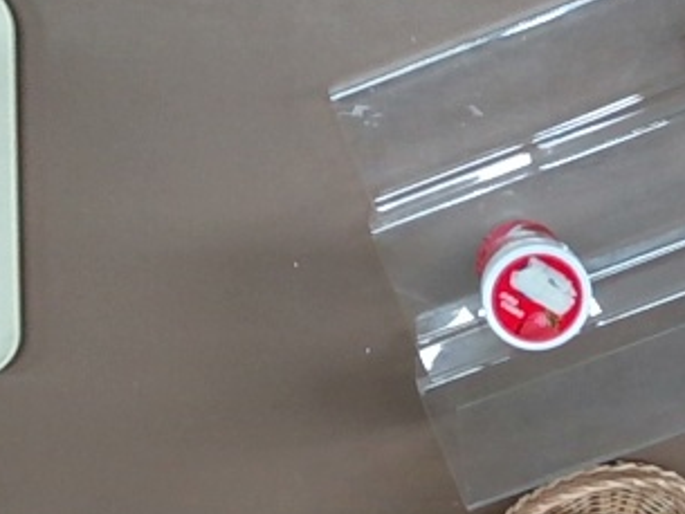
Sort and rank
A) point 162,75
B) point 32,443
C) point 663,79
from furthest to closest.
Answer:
point 32,443 > point 162,75 > point 663,79

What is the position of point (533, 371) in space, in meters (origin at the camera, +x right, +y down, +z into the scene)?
(0.115, 0.069, 0.530)

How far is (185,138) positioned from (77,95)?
0.07 m

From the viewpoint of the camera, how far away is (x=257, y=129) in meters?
0.58

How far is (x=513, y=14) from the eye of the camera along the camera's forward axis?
1.763ft

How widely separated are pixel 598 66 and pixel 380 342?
0.23 m

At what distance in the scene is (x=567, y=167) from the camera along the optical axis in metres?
0.55

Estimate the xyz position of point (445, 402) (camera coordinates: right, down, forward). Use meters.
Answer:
(0.063, 0.089, 0.536)

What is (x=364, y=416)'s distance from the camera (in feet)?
1.99

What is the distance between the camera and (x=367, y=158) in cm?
56.9

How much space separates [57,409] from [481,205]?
318mm

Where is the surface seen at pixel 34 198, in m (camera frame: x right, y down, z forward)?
(-0.193, -0.037, 0.604)

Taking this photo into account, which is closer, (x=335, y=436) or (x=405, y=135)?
(x=405, y=135)

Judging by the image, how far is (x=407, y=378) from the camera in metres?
0.60

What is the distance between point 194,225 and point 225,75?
0.323 feet

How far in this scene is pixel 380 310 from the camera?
0.59 metres

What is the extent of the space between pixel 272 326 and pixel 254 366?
0.03 meters

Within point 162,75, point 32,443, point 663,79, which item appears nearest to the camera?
point 663,79

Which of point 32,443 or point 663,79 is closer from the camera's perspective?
point 663,79

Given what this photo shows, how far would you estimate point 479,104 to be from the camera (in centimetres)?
55.0

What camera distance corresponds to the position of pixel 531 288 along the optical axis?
400mm

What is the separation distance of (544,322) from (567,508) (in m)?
0.24
